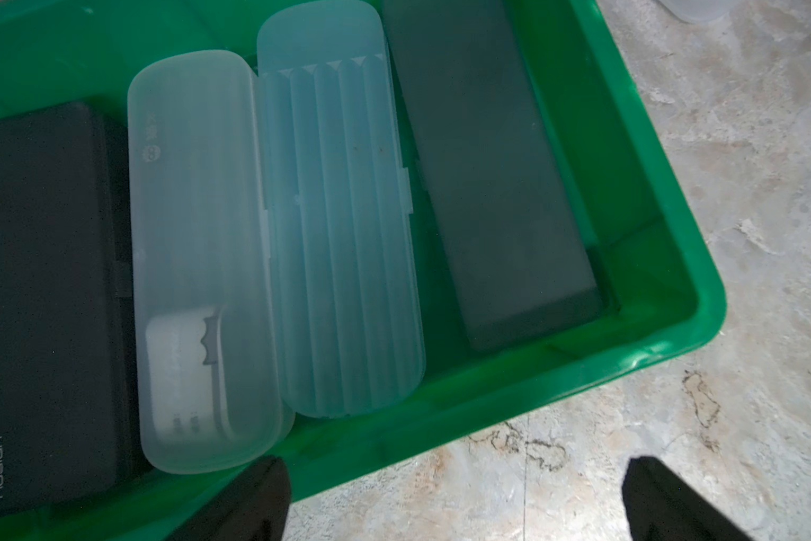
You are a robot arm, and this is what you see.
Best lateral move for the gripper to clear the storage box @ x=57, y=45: right.
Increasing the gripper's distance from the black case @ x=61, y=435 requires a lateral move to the right.
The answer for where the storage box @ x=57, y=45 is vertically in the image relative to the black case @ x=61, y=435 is up.
